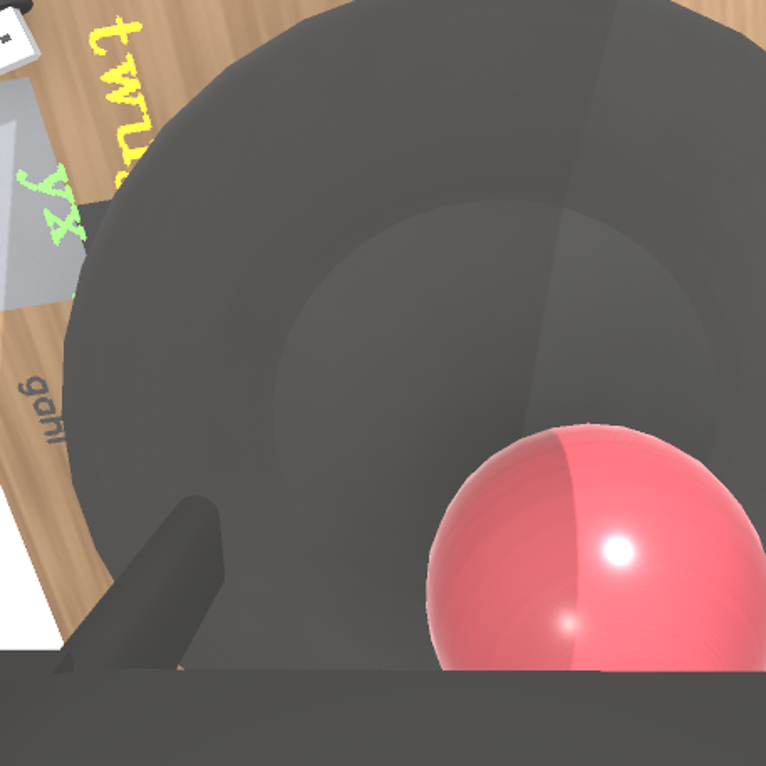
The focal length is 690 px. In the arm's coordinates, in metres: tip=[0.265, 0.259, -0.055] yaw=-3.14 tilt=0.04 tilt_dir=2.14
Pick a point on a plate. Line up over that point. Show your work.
Plate: at (483, 299)
Where the gripper would land: (491, 468)
Gap right in the image ≈ -0.001 m
Gap up in the image ≈ 0.035 m
Image right, in the arm's axes = (cos(yaw), sin(yaw)) = (cos(-3.14), sin(-3.14)) = (-1.000, -0.002)
Image up, in the arm's axes = (-sin(yaw), cos(yaw)) = (0.002, -1.000)
Move = gap right × image right + gap up × image up = -0.001 × (-1.000, -0.002) + 0.035 × (0.002, -1.000) = (0.001, -0.035) m
Goal = tip + move = (0.265, 0.259) + (0.001, -0.035) = (0.266, 0.224) m
Length of the move = √(0.001² + (-0.035)²) = 0.035 m
Already lined up (within 0.02 m)? 0.035 ≥ 0.02, so no
